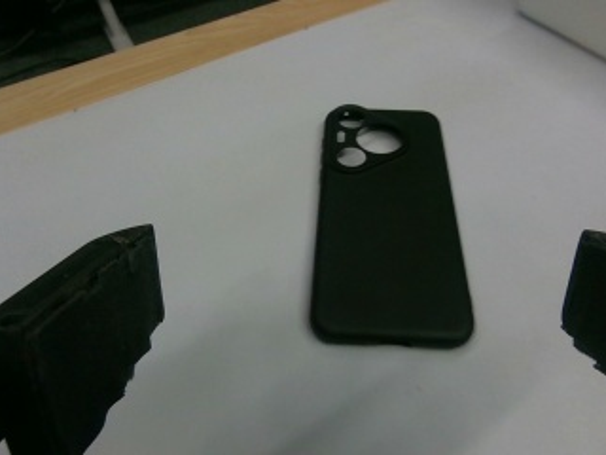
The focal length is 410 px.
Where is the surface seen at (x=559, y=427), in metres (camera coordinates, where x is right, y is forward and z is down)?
(0.109, 0.167, 0.085)

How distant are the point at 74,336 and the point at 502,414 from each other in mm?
173

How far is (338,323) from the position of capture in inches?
7.49

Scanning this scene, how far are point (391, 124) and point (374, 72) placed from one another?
0.075 m

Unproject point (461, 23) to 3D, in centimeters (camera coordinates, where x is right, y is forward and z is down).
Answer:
(14.2, 35.9, -18.2)

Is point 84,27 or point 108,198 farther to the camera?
point 84,27

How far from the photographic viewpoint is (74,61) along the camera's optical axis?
58.33 inches

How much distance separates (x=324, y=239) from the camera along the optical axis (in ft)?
0.714

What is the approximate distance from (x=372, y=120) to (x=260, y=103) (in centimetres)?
8.6

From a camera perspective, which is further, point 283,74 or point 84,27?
point 84,27

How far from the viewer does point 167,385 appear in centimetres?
18.7

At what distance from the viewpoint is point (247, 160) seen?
0.268m

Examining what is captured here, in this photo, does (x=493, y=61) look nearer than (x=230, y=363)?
No

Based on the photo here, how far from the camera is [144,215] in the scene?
245mm

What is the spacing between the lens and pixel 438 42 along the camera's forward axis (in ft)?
1.124

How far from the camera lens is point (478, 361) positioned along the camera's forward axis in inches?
7.29

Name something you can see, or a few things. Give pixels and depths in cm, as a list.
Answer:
- black case [391, 228]: 22.0 cm

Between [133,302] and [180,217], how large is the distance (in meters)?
0.170
